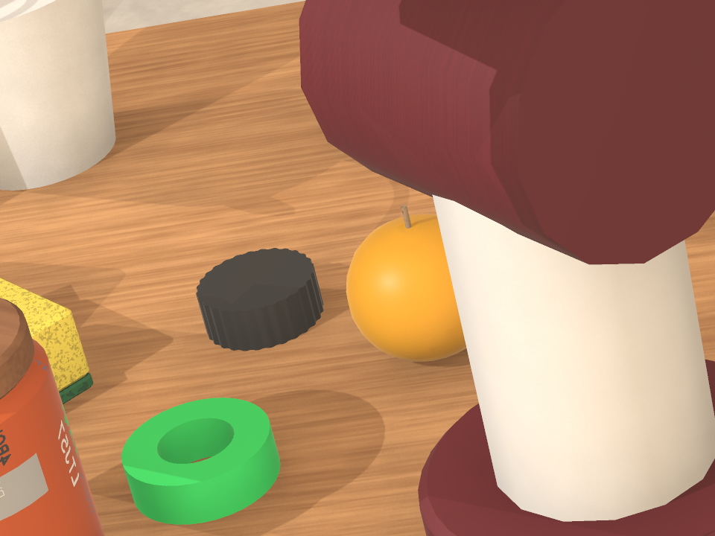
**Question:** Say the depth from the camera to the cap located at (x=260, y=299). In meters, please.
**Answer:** 1.102 m

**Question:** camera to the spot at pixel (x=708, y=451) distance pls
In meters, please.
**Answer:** 0.896 m

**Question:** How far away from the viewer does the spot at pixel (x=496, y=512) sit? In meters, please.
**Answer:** 0.902 m

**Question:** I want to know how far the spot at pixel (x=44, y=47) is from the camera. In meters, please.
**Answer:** 1.250 m

